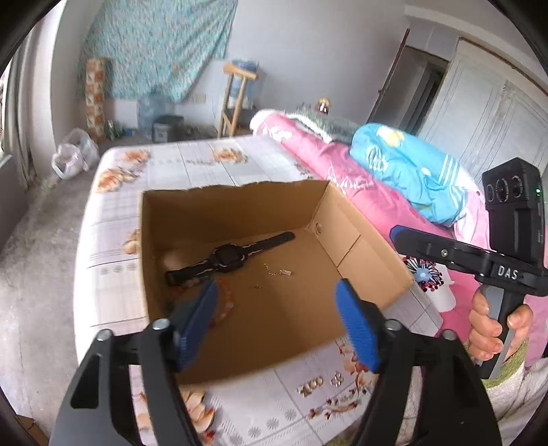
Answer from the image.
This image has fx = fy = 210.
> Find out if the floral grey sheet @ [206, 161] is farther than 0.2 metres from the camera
Yes
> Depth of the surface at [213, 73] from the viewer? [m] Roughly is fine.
1.45 metres or so.
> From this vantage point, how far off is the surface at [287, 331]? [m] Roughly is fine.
Maybe 0.26 metres.
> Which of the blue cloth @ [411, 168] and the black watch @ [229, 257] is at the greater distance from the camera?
the blue cloth
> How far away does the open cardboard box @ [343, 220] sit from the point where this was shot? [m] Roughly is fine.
Roughly 0.33 metres from the viewpoint.
